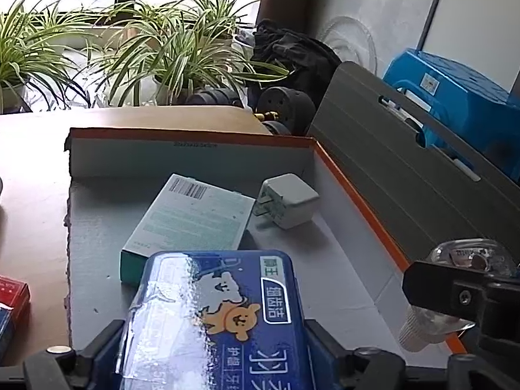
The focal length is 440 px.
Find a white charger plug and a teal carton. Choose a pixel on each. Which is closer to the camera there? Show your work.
White charger plug: pixel (288, 201), depth ≈ 35.0 cm
Teal carton: pixel (188, 224), depth ≈ 29.7 cm
Depths: 29.7 < 35.0
Closer to the camera: teal carton
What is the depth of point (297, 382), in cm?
11.3
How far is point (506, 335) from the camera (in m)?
0.093
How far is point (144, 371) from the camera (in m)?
0.117
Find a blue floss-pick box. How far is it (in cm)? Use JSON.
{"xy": [217, 333], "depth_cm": 12.9}
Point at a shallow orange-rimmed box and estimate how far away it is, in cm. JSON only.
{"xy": [358, 215], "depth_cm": 34.0}
